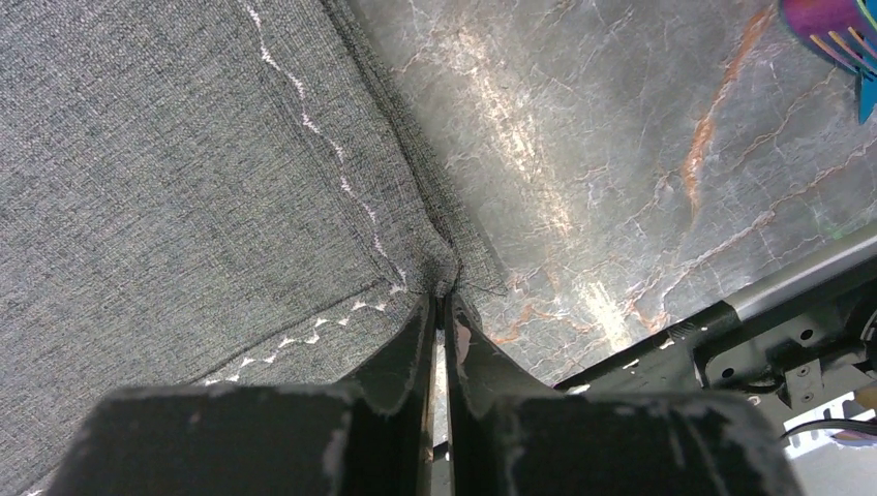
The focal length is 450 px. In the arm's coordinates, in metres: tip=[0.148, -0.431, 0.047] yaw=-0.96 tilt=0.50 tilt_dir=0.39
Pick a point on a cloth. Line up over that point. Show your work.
Cloth: at (233, 216)
Spot straight below the gripper: (431, 267)
Offset right in the picture ≈ -0.073 m
Offset up in the picture ≈ 0.023 m
Picture right, in the arm's axes = (cos(yaw), sin(yaw)) = (cos(-0.96), sin(-0.96)) = (0.574, -0.819)
Picture up, in the arm's axes = (-sin(yaw), cos(yaw)) = (0.819, 0.574)
Move = offset right * picture right + offset up * picture up = -0.073 * (0.574, -0.819) + 0.023 * (0.819, 0.574) = (-0.023, 0.073) m
New position = tip + move = (0.148, -0.431) + (-0.023, 0.073) = (0.125, -0.358) m
Distance to move = sqrt((-0.023)^2 + 0.073^2) = 0.077 m
Lined up to begin with (within 0.02 m)? 0.077 >= 0.02, so no
